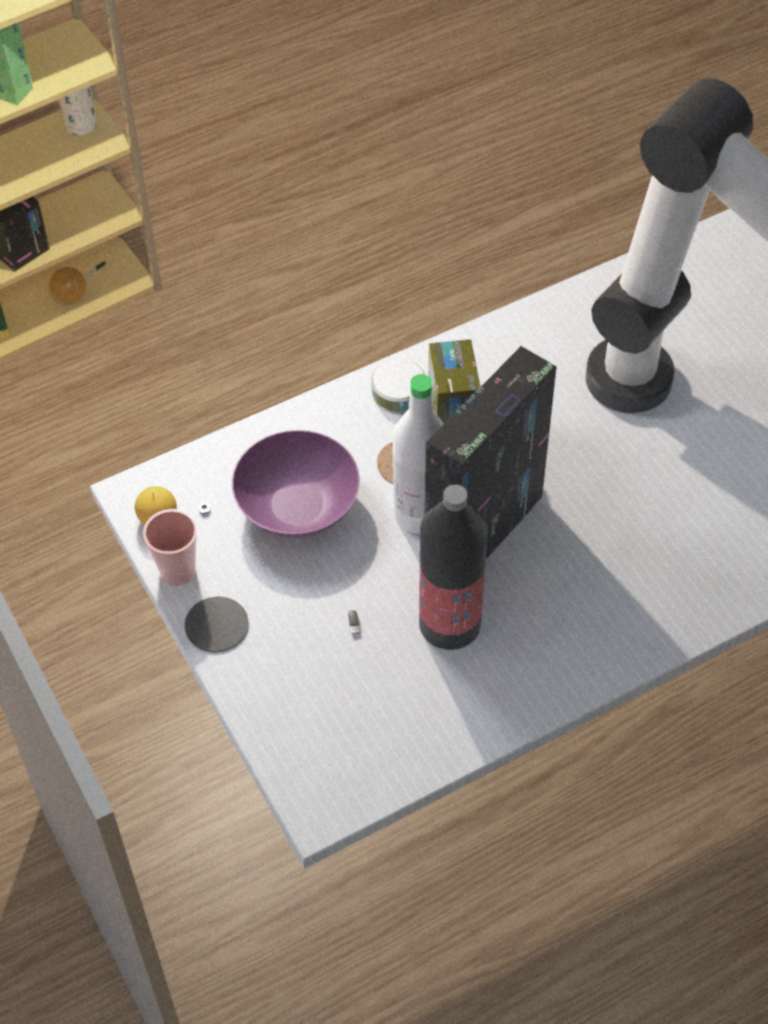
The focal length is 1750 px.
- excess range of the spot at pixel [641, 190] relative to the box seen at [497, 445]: 1.9 m
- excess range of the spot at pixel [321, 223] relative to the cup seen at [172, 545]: 1.6 m
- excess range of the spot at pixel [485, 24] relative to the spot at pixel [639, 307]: 2.0 m
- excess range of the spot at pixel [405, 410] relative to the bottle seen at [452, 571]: 0.4 m
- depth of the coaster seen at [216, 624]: 2.5 m
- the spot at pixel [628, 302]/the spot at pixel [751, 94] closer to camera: The spot at pixel [628, 302]
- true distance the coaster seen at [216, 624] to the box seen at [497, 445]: 0.5 m
